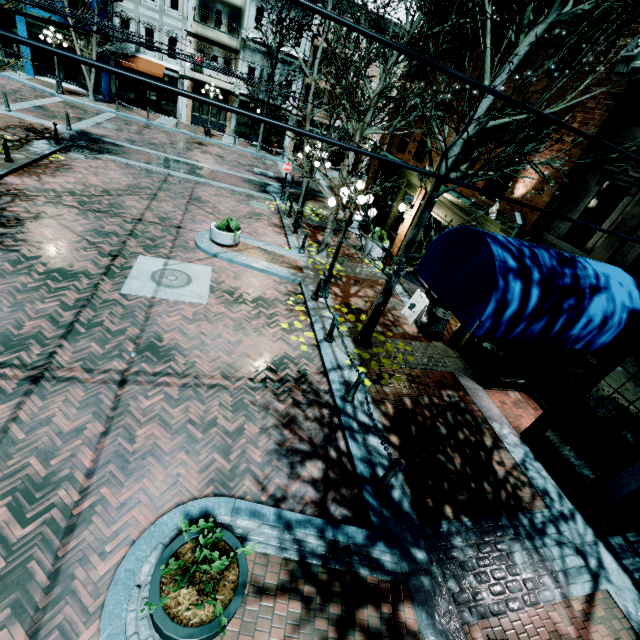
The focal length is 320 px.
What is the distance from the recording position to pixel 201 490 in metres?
4.90

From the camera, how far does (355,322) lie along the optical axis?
32.2 feet

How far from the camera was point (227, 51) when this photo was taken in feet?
85.2

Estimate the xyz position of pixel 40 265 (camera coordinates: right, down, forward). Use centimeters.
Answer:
(-689, -134, 788)

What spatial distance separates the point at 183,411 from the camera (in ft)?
19.3

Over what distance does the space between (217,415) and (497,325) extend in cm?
506

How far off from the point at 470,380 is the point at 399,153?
430 inches

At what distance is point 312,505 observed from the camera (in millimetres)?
5211

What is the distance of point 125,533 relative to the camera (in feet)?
13.8

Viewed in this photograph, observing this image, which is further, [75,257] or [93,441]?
[75,257]

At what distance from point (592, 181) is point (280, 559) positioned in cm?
972

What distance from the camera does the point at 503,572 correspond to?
5.12 meters

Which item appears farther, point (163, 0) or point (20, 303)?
point (163, 0)

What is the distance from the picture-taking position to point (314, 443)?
615 cm

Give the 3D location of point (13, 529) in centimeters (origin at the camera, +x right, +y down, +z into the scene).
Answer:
(-376, 257, 392)

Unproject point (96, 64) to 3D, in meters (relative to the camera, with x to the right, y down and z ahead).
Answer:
(-0.91, -1.04, 1.31)

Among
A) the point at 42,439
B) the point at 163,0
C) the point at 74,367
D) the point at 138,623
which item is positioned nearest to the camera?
the point at 138,623

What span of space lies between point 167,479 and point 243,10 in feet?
109

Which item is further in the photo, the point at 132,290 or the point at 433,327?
the point at 433,327

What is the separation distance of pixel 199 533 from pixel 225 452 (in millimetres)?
1651

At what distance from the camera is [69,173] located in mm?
12695

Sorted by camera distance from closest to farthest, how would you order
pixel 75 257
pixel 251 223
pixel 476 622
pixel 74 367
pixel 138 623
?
pixel 138 623 → pixel 476 622 → pixel 74 367 → pixel 75 257 → pixel 251 223

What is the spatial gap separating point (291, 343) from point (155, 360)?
3182mm
